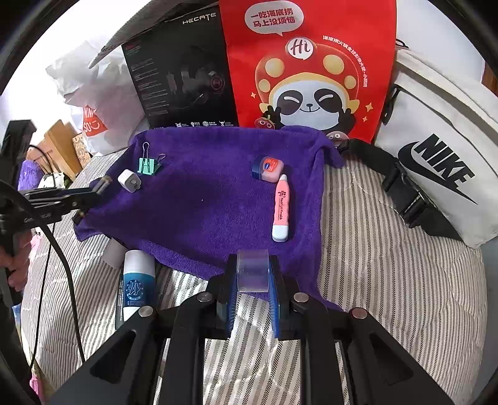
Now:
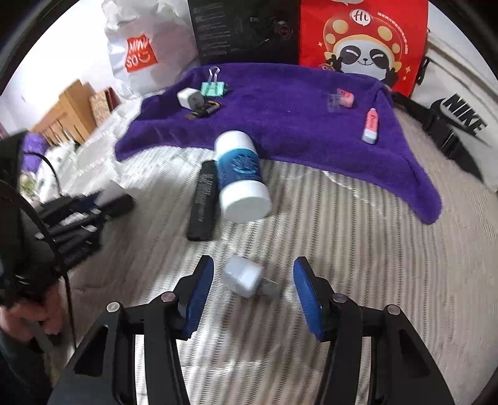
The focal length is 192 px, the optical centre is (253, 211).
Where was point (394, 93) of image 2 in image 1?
[348, 143]
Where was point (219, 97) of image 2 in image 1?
[151, 177]
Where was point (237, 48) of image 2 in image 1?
[176, 107]
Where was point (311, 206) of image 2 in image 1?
hidden
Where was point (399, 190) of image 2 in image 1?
hidden
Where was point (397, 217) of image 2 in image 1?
hidden
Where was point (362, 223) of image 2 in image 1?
[237, 341]
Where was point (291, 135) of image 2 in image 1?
[172, 260]
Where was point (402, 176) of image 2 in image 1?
hidden
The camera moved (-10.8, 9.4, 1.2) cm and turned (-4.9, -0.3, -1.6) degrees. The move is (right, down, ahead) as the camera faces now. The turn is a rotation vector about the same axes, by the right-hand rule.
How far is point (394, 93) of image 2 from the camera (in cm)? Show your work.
In image 1: (348, 143)
Lens distortion: too large to triangulate
Estimated depth ≈ 22.7 cm
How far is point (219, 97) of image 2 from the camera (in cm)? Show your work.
In image 1: (151, 177)
Lens distortion: too large to triangulate
Estimated depth ≈ 26.0 cm
